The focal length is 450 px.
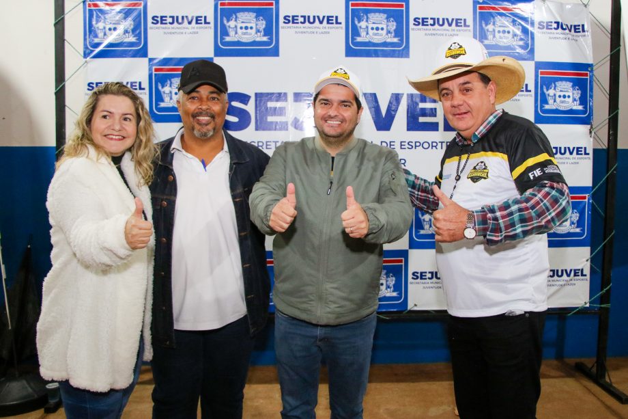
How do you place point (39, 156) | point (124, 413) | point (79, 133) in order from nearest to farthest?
point (79, 133) → point (124, 413) → point (39, 156)

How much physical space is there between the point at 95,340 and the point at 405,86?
2.13 m

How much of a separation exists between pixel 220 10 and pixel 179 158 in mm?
1292

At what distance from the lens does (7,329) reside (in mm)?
2816

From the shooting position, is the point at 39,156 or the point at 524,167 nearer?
the point at 524,167

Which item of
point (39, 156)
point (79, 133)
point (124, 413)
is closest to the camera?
point (79, 133)

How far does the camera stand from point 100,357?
54.4 inches

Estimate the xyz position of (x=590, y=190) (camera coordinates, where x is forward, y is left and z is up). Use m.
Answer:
(2.78, -1.71, 0.12)

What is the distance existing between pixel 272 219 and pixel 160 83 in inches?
65.0

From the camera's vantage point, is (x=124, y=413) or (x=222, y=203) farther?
(x=124, y=413)

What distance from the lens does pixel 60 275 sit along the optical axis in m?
1.40

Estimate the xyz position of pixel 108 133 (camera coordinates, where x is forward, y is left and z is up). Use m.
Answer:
(1.51, 0.69, 0.26)

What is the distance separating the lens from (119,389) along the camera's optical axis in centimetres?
146

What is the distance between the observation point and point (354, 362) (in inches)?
65.6

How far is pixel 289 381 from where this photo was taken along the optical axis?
170 cm

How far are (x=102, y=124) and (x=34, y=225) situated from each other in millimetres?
1956

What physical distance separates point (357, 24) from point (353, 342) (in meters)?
1.87

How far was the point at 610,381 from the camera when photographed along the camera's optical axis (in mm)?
2885

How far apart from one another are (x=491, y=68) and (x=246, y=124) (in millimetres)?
1463

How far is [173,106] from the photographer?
106 inches

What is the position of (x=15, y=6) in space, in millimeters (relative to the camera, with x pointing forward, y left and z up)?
(2939, 1961, 1331)

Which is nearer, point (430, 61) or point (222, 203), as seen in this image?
point (222, 203)

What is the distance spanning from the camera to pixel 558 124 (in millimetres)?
2758
